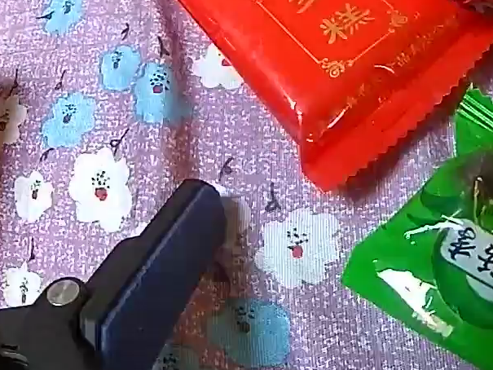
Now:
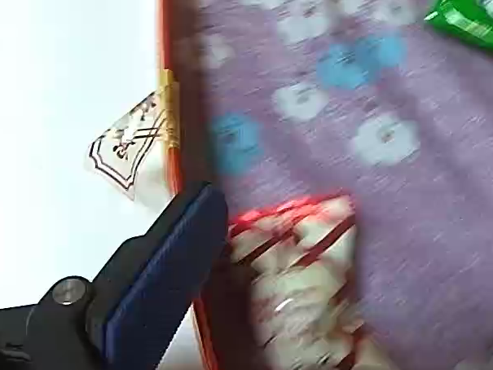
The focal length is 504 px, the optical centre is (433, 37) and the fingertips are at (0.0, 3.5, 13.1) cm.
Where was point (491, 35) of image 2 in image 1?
[463, 335]
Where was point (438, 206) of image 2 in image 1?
out of view
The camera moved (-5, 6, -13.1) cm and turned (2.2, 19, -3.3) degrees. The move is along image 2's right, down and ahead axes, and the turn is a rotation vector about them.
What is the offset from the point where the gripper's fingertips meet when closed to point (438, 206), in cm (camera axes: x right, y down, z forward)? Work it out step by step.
Match in image 1: out of view, so can't triangulate
Depth by eye: about 16.5 cm
Right of the camera: about 0.2 cm
Down from the camera: about 5.7 cm
Offset = (right, down, depth) - fingertips = (0.2, 5.7, 16.5) - (0.0, 3.5, 13.1) = (0.2, 2.2, 3.4) cm
Between the fingers? no
